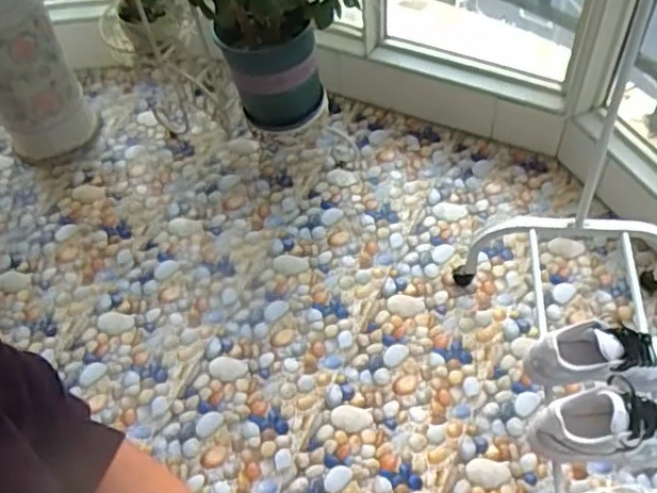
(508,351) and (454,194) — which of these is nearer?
(508,351)

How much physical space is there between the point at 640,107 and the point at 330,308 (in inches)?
33.75

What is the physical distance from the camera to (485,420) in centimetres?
133.2

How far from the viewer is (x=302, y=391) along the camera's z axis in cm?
143.0

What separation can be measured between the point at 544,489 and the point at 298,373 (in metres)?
0.550

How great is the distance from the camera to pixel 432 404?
4.522 feet

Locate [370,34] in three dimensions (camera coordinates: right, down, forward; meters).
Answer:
(0.105, -0.515, 1.698)

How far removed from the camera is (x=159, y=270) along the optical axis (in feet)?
5.389

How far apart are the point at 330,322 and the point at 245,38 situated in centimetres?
65.3

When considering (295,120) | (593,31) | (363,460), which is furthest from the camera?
(295,120)

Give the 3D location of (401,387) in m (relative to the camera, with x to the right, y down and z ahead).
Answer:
(0.156, 0.297, 1.413)

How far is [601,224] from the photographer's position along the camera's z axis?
4.383 feet

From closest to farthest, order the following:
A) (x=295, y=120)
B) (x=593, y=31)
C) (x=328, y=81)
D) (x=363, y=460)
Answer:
(x=363, y=460) → (x=593, y=31) → (x=295, y=120) → (x=328, y=81)

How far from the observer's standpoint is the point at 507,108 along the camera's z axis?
1669 millimetres

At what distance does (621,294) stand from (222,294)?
3.012 feet

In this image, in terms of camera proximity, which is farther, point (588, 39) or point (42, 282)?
point (42, 282)

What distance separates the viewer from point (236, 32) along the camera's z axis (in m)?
1.538

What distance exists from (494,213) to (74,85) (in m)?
1.156

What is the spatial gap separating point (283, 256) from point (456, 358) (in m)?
0.491

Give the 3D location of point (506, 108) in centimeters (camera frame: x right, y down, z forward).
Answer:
(43.8, -33.8, 166.7)

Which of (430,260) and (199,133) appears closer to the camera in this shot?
(430,260)

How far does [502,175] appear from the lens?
170.5 cm

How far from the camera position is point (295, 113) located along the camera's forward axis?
5.394 ft
